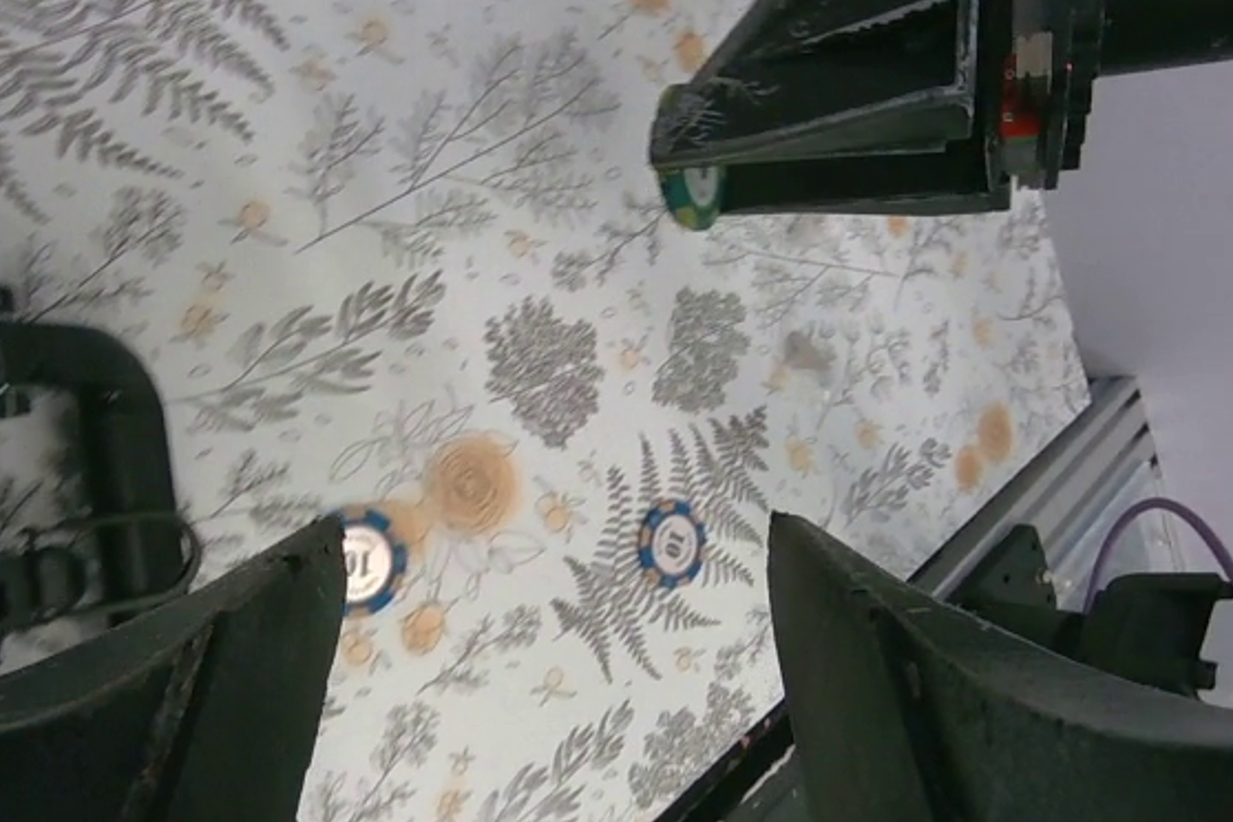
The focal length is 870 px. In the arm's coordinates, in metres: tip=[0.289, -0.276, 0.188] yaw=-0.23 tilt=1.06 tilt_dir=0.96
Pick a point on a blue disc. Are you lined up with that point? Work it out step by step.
Blue disc: at (672, 531)
Where the gripper would land if lowered vertically: (265, 522)
Error right in the picture ~ 0.184 m
Error up in the picture ~ -0.007 m
Picture right, in the arm's axes = (cos(yaw), sin(yaw)) = (cos(-0.23), sin(-0.23)) = (0.974, -0.228)
Picture up, in the arm's axes = (-sin(yaw), cos(yaw)) = (0.228, 0.974)
Move = error right * picture right + error up * picture up = 0.184 * (0.974, -0.228) + (-0.007) * (0.228, 0.974) = (0.178, -0.049) m
New position = tip + move = (0.289, -0.276) + (0.178, -0.049) = (0.467, -0.325) m
Length of the move = sqrt(0.178**2 + (-0.049)**2) = 0.185 m
Lined up (within 0.02 m)? 0.185 >= 0.02, so no
